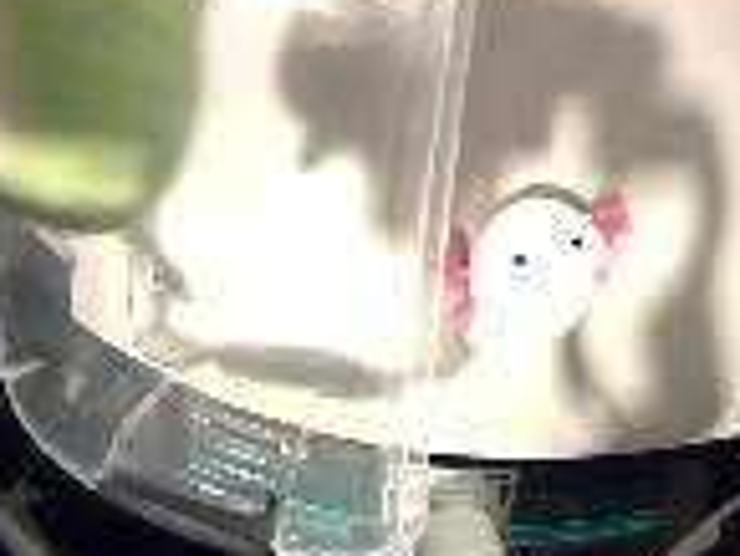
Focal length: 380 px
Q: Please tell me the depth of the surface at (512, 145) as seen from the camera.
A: 0.339 m
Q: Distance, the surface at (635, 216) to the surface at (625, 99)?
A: 0.137 m
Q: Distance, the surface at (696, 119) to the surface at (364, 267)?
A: 0.416 m
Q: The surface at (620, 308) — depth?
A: 0.363 m
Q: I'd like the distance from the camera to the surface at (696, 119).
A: 0.313 m
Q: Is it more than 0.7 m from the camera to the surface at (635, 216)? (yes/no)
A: no
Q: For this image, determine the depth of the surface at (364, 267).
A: 0.352 m
